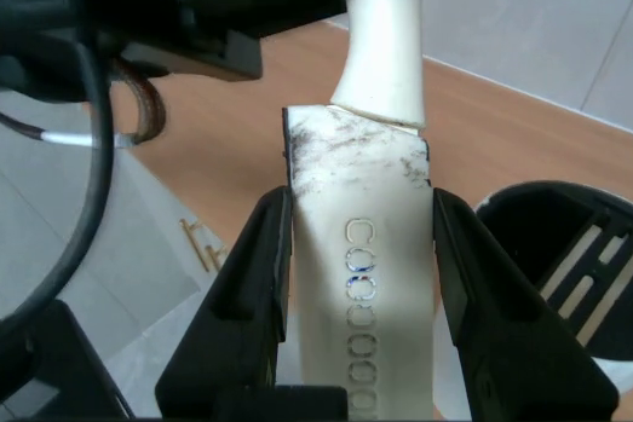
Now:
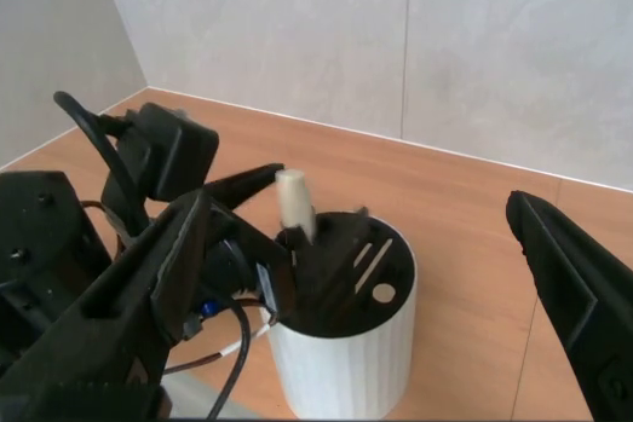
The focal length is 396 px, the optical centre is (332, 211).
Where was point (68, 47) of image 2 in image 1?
out of view
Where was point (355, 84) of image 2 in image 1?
[541, 34]
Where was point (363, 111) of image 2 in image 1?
[540, 70]
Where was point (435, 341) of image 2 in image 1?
hidden
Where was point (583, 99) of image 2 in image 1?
out of view
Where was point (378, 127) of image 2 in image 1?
[553, 92]
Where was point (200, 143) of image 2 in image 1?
moved
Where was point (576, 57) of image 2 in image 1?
out of view
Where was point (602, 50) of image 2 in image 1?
out of view
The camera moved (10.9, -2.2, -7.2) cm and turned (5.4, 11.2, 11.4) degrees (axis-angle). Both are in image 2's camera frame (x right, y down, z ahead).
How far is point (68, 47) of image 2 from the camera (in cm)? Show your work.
In image 1: out of view, so can't triangulate
Depth ≈ 91.7 cm
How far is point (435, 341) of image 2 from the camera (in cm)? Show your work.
In image 1: hidden, so can't triangulate
Depth ≈ 50.7 cm
